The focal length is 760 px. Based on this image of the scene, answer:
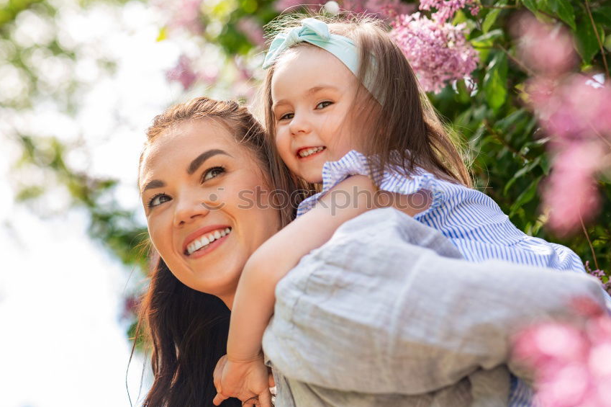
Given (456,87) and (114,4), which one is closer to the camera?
(456,87)

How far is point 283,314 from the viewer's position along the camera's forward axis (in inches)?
49.8

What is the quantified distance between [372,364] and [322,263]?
0.18 meters

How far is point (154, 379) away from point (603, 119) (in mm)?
1381

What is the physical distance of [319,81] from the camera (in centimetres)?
176

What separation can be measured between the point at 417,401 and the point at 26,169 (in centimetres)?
761

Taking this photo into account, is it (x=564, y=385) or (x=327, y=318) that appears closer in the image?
(x=564, y=385)

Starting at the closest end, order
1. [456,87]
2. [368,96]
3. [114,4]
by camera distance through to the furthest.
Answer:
[368,96] → [456,87] → [114,4]

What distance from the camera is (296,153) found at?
1781 millimetres

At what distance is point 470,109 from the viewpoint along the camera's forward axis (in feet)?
8.43

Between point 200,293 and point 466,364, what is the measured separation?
1157mm

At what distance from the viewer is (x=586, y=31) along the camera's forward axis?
2208mm

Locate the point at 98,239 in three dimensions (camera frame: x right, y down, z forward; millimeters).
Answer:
(-1260, 219, 4660)

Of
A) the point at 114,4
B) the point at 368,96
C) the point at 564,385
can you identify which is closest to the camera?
the point at 564,385

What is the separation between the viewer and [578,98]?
6.54 ft

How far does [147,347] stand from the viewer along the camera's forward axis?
2277 mm

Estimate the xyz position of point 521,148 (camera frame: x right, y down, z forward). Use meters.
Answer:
(0.70, -0.18, 2.44)

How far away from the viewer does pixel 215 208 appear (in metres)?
1.76

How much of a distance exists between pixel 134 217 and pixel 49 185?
3715 millimetres

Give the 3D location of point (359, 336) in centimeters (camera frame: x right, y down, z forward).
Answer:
(8, 20, 112)

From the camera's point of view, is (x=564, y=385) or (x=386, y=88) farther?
(x=386, y=88)

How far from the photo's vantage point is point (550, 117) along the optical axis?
2142 mm

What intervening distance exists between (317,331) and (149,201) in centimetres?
81
